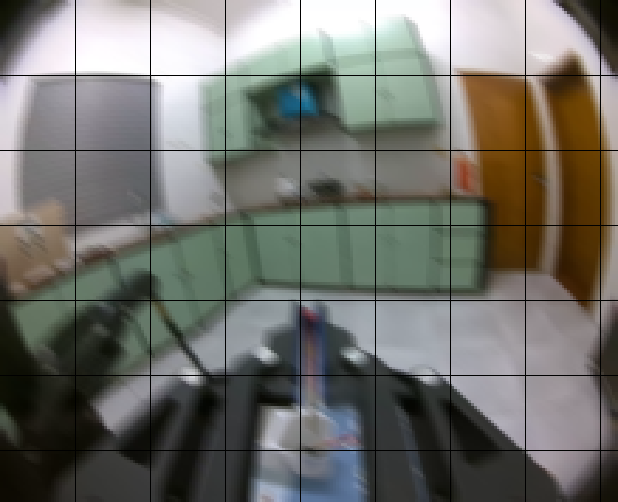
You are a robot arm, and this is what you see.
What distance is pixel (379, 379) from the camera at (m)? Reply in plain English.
Pixel (379, 379) lies at roughly 0.07 meters from the camera.
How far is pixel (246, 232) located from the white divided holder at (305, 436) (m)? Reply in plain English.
Between pixel (246, 232) and the white divided holder at (305, 436), the distance is 2.11 meters.
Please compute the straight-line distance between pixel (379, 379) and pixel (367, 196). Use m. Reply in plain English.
The real-world distance between pixel (379, 379) and pixel (367, 196) is approximately 1.89 meters.
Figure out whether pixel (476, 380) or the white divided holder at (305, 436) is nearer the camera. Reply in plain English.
Of the two, the white divided holder at (305, 436) and pixel (476, 380), the one nearest the camera is the white divided holder at (305, 436).
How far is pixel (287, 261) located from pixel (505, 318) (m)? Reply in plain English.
The vector from pixel (287, 261) to pixel (505, 318) has a length of 1.90 meters.
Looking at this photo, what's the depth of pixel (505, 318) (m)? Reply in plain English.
In camera coordinates, pixel (505, 318) has a depth of 1.19 meters.
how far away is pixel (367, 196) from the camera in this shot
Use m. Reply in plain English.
In this image, the depth of pixel (367, 196) is roughly 1.83 meters.
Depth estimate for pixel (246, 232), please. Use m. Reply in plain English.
From where the picture was taken, pixel (246, 232) is about 2.22 meters away.
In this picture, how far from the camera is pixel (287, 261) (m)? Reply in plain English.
The distance from the camera to pixel (287, 261) is 2.18 meters.
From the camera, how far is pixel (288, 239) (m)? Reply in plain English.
In this image, the depth of pixel (288, 239) is roughly 2.11 meters.
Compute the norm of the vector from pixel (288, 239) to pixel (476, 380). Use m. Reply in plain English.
The distance separating pixel (288, 239) and pixel (476, 380) is roughly 1.80 meters.
